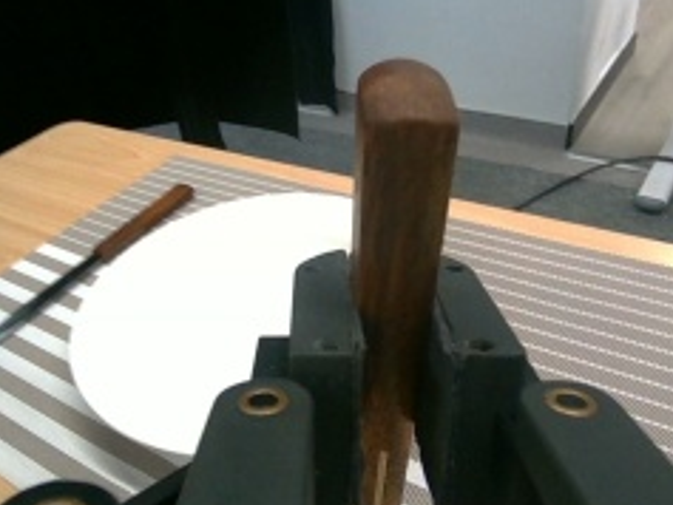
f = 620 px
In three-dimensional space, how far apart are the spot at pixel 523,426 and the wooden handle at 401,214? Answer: From the spot at pixel 523,426 to the wooden handle at 401,214 it is 1.1 inches.
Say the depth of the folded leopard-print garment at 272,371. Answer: I don't see any folded leopard-print garment in this image.
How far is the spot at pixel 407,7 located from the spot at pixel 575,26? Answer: The spot at pixel 575,26 lies at a distance from the spot at pixel 407,7 of about 18.8 inches.
